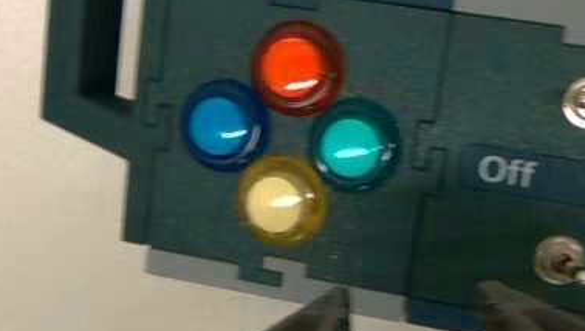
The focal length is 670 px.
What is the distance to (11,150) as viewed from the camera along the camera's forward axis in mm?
376

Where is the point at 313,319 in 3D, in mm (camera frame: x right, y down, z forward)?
(4, 27, 115)

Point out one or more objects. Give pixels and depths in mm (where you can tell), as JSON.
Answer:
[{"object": "yellow button", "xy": [280, 200]}, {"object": "bottom switch", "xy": [557, 265], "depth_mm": 223}]

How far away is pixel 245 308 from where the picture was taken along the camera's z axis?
0.35 metres

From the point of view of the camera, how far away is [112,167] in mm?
362

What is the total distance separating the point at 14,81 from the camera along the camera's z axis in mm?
370

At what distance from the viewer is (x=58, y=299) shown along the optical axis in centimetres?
38.0

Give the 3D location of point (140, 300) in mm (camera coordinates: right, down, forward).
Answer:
(-80, 73, 367)

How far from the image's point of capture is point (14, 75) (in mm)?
370

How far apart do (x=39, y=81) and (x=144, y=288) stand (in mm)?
121

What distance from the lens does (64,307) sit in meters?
0.38

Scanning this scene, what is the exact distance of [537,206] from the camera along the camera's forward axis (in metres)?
0.22
